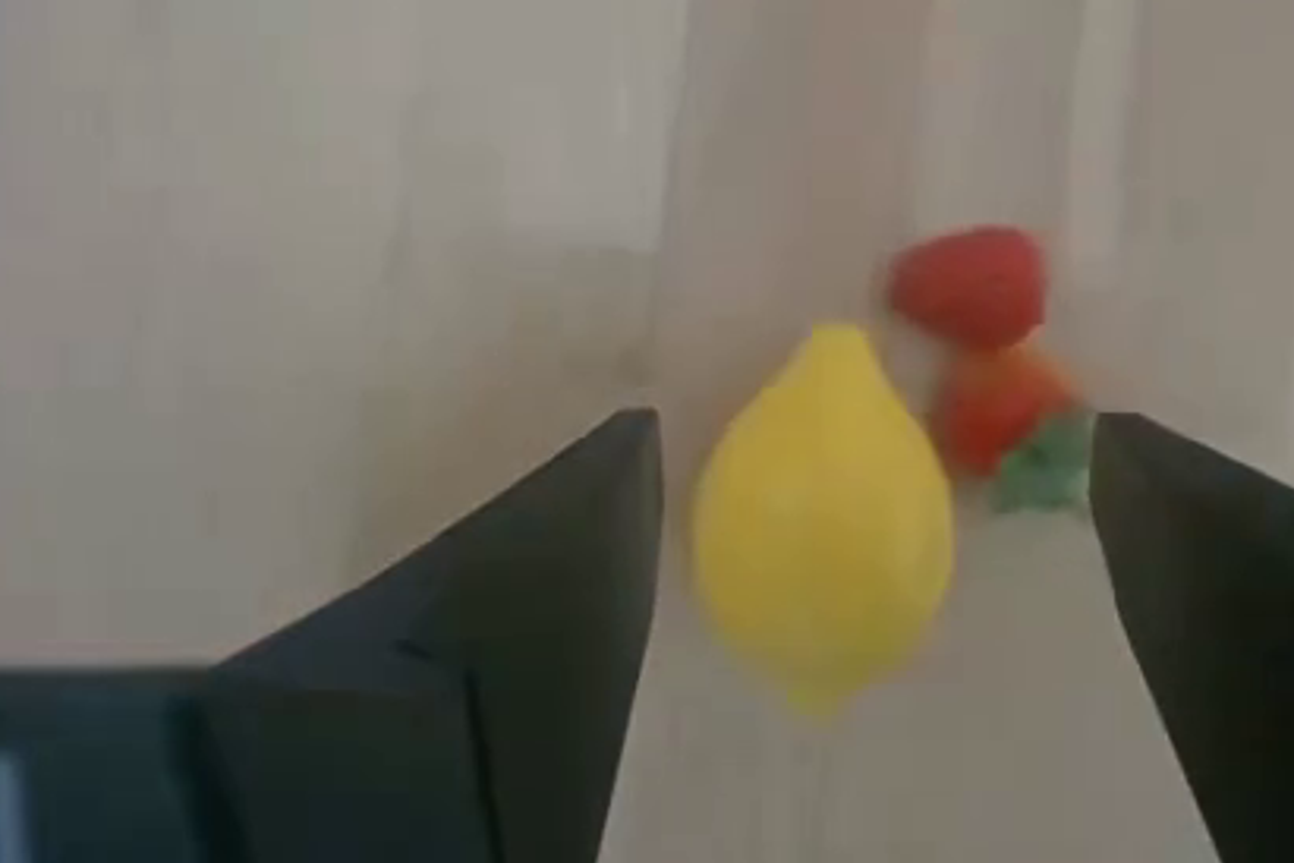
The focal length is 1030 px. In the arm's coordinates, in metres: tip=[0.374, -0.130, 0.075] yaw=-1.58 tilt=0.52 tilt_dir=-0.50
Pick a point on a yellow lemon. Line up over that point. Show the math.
Yellow lemon: at (826, 518)
Spot straight below the gripper: (771, 460)
Offset right in the picture ≈ 0.007 m
Offset up in the picture ≈ -0.008 m
Picture right, in the arm's axes = (cos(yaw), sin(yaw)) = (cos(-1.58), sin(-1.58)) = (-0.009, -1.000)
Picture up, in the arm's axes = (-sin(yaw), cos(yaw)) = (1.000, -0.009)
Move = offset right · picture right + offset up · picture up = 0.007 · (-0.009, -1.000) + (-0.008) · (1.000, -0.009) = (-0.008, -0.007) m
New position = tip + move = (0.374, -0.130) + (-0.008, -0.007) = (0.366, -0.137) m
Distance to move = √((-0.008)² + (-0.007)²) = 0.011 m
Lined up before the move (within 0.02 m)? 0.011 < 0.02, so yes
